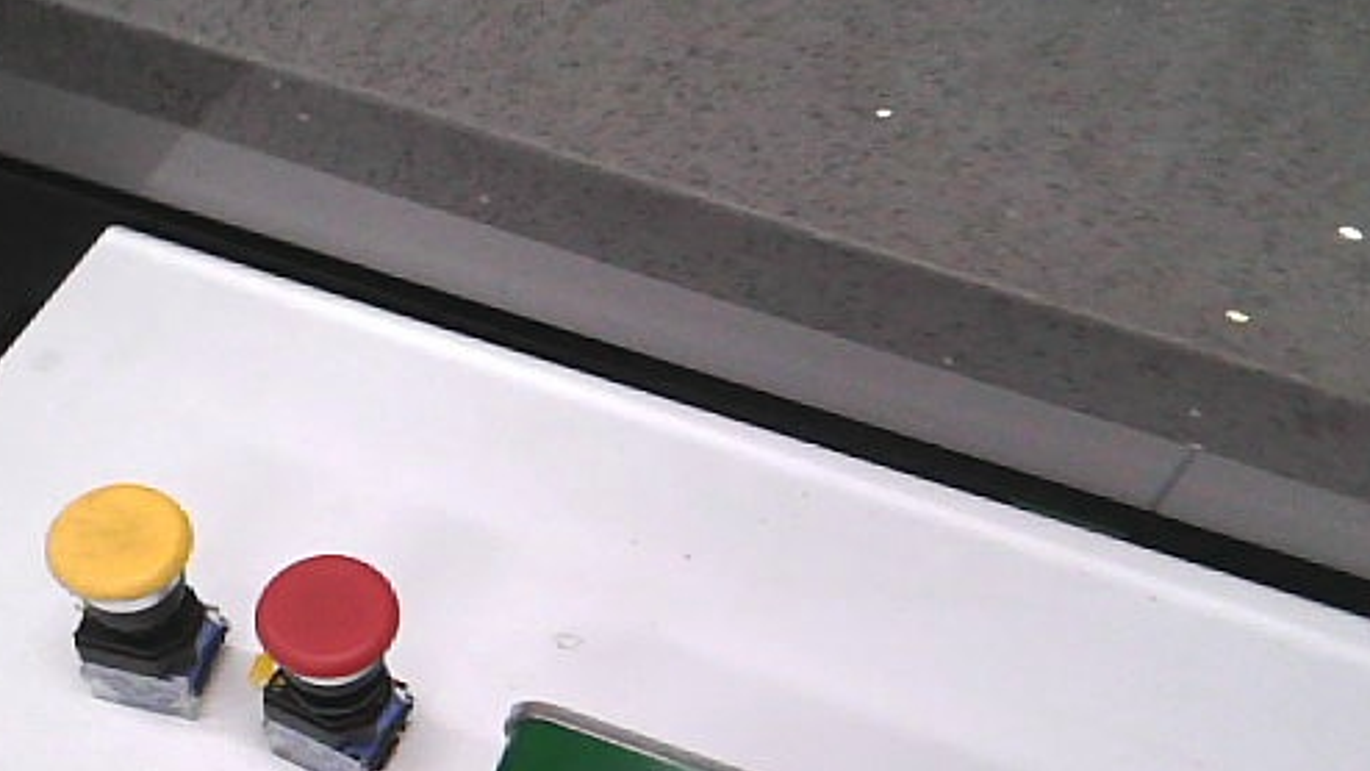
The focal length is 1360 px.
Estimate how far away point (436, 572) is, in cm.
46.1
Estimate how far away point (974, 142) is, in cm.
46.7
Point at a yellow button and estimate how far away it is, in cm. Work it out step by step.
Location: (120, 544)
Edge pixels: (48, 542), (192, 542)
Span in pixels = 192 - 48 = 144 px
Real span: about 3.7 cm
Distance from the camera = focal length * real span / span in pixels = 1360 * 3.7 / 144 = 34.9 cm
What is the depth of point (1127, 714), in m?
0.455
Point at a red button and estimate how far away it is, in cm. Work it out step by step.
Location: (331, 614)
Edge pixels: (256, 617), (397, 617)
Span in pixels = 397 - 256 = 141 px
Real span: about 3.7 cm
Distance from the camera = focal length * real span / span in pixels = 1360 * 3.7 / 141 = 35.7 cm
